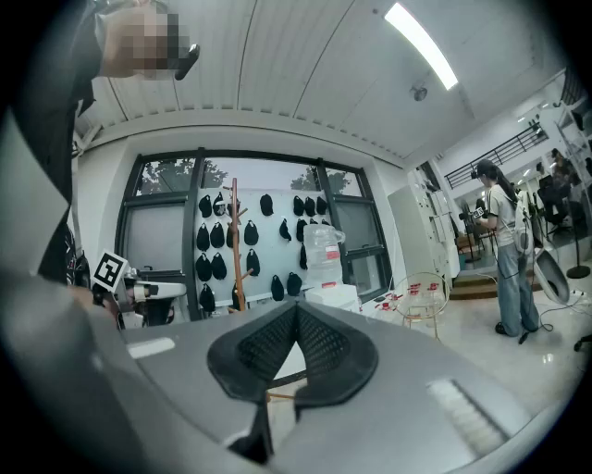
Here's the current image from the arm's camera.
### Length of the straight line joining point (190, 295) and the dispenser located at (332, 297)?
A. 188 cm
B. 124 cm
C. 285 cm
B

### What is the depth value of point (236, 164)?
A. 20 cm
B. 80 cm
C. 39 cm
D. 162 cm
D

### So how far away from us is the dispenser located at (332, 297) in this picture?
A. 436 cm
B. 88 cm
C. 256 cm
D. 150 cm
B

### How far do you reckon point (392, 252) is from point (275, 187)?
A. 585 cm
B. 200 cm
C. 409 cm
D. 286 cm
B

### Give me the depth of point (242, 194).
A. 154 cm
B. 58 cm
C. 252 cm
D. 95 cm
A

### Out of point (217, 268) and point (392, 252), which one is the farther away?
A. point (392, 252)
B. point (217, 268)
A

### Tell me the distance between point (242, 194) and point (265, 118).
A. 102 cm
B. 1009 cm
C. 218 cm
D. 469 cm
A

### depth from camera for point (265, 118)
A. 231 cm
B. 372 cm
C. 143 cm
C

